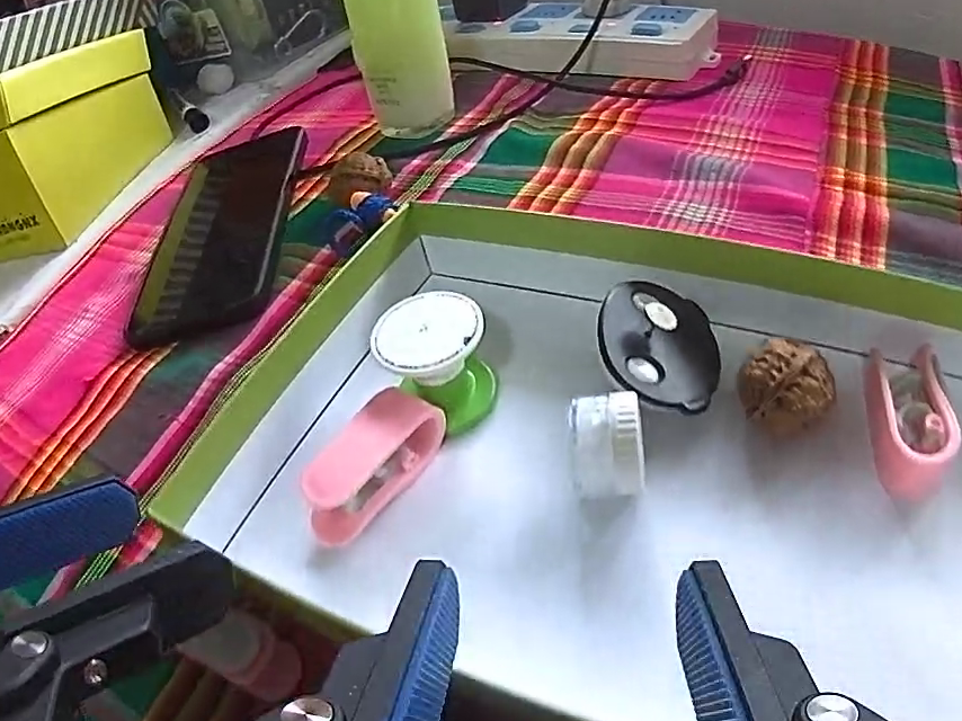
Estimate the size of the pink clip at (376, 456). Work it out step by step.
True span ≈ 4.8 cm
Opposite edges: (311, 524), (427, 403)
Apparent span = √((427 − 311)² + (524 − 403)²) = 168 px
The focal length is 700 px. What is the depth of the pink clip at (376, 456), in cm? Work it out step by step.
Depth = focal length × true span ÷ apparent span = 700 × 4.8 ÷ 168 = 20.0 cm
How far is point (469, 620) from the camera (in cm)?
17.2
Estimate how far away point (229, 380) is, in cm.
24.5
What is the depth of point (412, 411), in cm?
19.3
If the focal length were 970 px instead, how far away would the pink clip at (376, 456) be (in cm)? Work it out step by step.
Depth = focal length × true span ÷ apparent span = 970 × 4.8 ÷ 168 = 27.7 cm
